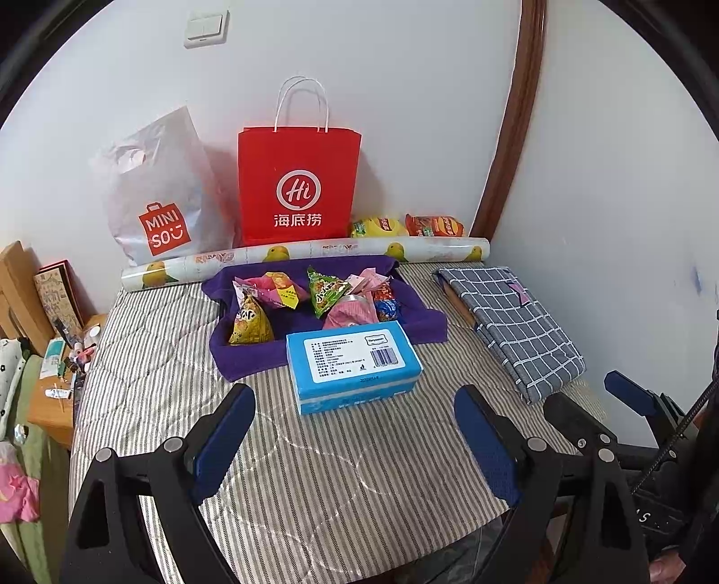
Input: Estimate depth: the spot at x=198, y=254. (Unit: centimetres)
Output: Approximately 45.7 cm.
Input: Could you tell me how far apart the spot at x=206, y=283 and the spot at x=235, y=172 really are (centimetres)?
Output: My estimate is 25.6 cm.
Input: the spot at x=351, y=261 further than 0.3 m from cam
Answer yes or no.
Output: yes
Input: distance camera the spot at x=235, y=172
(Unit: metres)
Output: About 0.511 m from the camera.
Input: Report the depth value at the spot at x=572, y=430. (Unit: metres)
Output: The depth is 0.098 m.
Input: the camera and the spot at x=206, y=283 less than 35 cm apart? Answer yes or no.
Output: no
